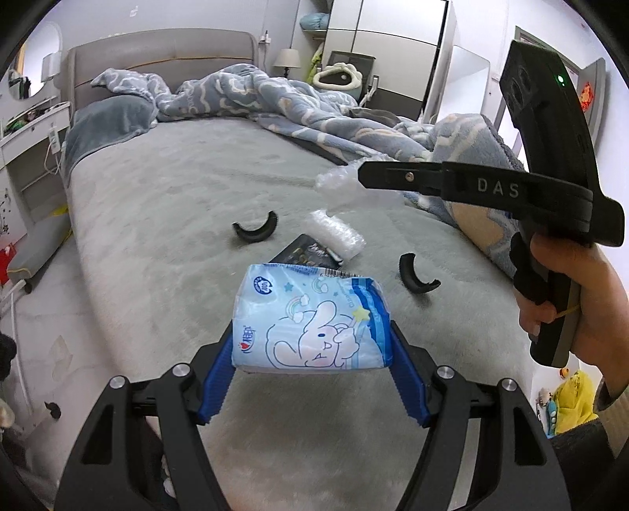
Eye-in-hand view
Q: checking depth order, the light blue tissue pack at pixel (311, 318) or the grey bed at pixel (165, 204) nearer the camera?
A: The light blue tissue pack
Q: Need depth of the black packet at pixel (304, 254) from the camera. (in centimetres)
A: 23.1cm
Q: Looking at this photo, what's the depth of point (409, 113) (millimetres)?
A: 1669mm
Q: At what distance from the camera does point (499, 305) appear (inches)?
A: 9.3in
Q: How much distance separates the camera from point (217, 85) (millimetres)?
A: 679mm
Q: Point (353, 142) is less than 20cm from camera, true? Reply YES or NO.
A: NO
